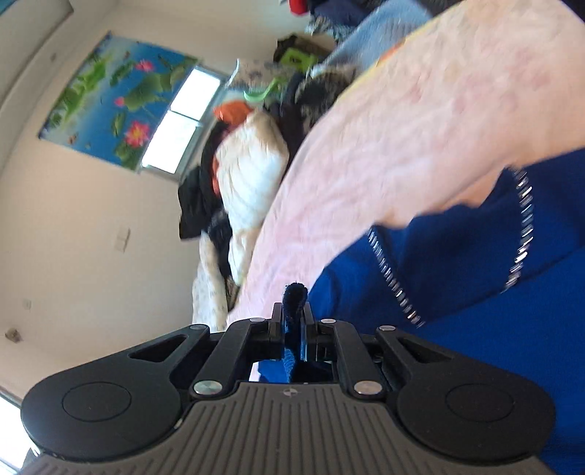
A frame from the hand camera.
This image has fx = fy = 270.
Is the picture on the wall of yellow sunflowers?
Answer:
No, its flowers are pink.
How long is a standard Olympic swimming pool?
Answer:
A standard Olympic swimming pool is 50 metres long.
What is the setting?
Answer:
It is a room with a bed that has clothes lying on it.
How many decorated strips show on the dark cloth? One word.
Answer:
Two
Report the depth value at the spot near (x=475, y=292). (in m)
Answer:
0.17
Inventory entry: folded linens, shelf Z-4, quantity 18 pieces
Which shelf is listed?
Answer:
Shelf Z-4
